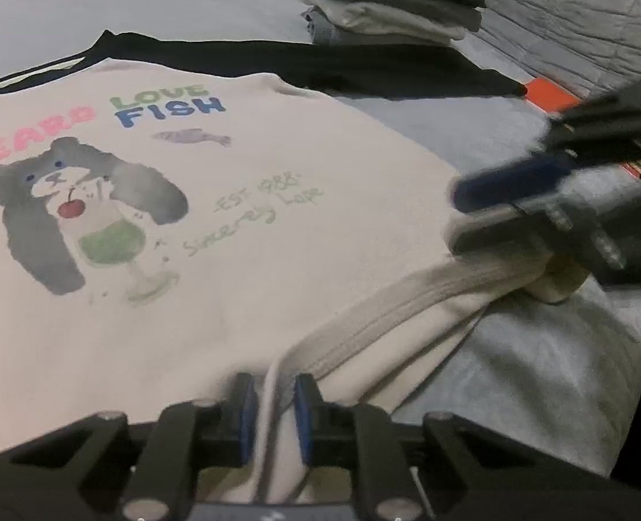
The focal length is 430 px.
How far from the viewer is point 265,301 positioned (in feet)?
0.64

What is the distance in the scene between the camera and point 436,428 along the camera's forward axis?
93mm

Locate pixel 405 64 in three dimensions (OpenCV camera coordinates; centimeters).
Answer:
(10.9, -23.9, 48.7)

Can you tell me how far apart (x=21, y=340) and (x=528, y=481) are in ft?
0.59

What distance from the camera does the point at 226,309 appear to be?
18.6 centimetres

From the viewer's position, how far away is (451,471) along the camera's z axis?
7.3 centimetres

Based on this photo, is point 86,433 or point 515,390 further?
point 515,390

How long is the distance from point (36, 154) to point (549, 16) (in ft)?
2.85

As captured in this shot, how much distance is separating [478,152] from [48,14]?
593 mm

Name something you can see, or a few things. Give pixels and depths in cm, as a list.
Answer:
- cream sweatshirt (55,337): 15.2 cm
- grey-blue bed sheet (4,7): 48.9 cm
- ribbed bottom hem (368,330): 19.0 cm

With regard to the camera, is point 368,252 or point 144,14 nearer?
point 368,252

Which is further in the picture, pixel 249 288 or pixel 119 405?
pixel 249 288

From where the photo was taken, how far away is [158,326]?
171 mm

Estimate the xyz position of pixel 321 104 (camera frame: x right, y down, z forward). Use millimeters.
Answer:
(3, -130, 348)

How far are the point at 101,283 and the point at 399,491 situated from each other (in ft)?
0.53

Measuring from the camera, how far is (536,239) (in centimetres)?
14.8

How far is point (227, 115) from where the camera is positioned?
0.30 meters

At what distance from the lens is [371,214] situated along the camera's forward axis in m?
0.26
